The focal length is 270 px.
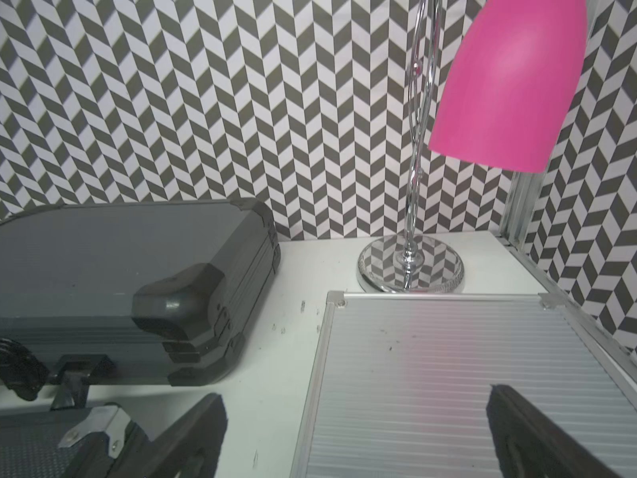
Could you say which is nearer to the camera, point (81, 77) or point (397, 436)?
point (397, 436)

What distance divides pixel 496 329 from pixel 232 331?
29.6cm

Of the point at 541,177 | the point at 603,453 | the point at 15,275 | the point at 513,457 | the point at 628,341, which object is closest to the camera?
the point at 513,457

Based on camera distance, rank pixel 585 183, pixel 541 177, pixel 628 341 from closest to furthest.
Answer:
pixel 628 341 → pixel 585 183 → pixel 541 177

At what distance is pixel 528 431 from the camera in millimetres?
71

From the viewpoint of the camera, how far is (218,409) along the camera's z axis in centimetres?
8.6

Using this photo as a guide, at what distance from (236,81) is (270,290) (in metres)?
0.29

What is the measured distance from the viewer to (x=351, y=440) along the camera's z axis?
0.21 metres

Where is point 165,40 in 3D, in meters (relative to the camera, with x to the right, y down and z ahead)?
(-0.213, -0.258, 0.382)

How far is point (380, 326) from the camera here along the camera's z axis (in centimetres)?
31.2

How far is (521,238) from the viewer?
488mm

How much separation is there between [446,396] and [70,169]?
62.6 cm

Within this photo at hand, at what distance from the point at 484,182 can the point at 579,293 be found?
211 millimetres

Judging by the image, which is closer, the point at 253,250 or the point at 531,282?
the point at 253,250

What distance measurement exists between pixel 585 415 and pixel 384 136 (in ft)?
1.26

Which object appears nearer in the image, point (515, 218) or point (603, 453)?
point (603, 453)

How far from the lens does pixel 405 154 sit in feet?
1.47

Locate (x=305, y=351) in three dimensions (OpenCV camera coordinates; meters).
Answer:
(-0.013, 0.113, 0.288)

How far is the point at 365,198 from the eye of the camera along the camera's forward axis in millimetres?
486

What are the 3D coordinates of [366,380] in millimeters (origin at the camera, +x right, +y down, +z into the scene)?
(47, 127, 254)

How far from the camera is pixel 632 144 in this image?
0.977 ft

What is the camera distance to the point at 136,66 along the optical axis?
0.40m

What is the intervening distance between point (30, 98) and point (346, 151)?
1.579 ft
